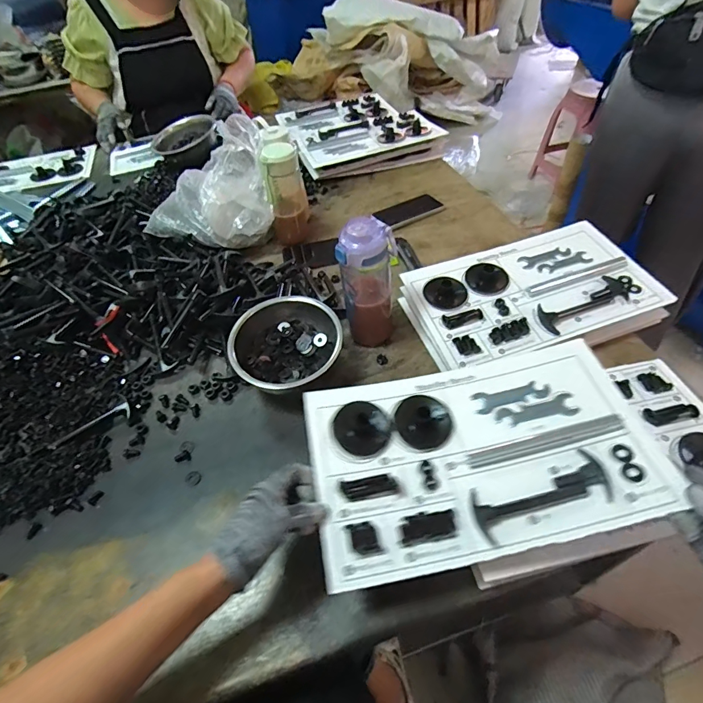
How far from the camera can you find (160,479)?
0.583m

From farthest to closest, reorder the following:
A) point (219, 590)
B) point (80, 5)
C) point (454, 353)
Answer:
point (80, 5), point (454, 353), point (219, 590)

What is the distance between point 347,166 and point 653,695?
139.4 cm

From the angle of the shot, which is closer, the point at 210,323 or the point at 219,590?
the point at 219,590

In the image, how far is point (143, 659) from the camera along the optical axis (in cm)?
35.5

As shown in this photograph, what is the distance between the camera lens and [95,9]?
129.4 cm

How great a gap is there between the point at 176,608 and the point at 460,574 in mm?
296

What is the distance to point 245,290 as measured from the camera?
0.756 metres

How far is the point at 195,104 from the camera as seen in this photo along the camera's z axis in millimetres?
1478

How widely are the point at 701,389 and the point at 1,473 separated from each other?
201.0 cm

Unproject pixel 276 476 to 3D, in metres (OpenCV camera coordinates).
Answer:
(-0.082, 0.137, 0.454)

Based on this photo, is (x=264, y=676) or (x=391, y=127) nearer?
(x=264, y=676)

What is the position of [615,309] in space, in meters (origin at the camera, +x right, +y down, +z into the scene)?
(0.409, -0.065, 0.644)

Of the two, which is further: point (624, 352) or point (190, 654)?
point (624, 352)

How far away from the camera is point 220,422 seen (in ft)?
2.103

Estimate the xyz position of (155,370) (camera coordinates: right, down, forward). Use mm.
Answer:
(-331, 32, 704)

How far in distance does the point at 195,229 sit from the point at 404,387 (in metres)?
0.604

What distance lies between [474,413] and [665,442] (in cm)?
25.2

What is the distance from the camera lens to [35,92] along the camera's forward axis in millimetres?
2136

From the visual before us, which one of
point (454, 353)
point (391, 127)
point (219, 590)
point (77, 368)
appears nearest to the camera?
point (219, 590)

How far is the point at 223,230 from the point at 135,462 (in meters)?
0.498

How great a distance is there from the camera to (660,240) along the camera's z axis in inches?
39.94

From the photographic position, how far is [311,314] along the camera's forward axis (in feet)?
2.376
